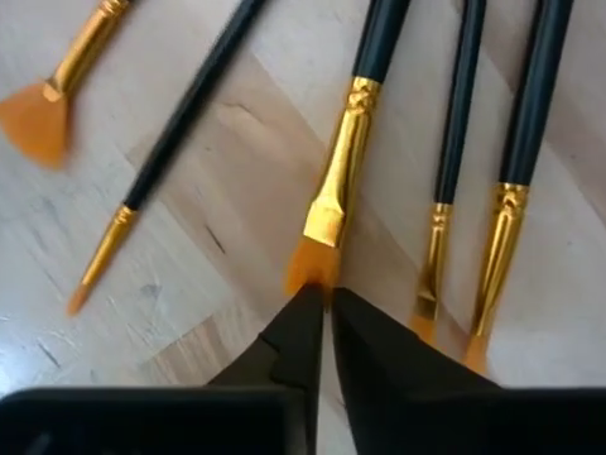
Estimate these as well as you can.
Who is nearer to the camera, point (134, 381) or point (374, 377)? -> Point (374, 377) is the nearer one.
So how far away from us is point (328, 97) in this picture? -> 10 centimetres.
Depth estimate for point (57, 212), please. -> Close to 11 centimetres.
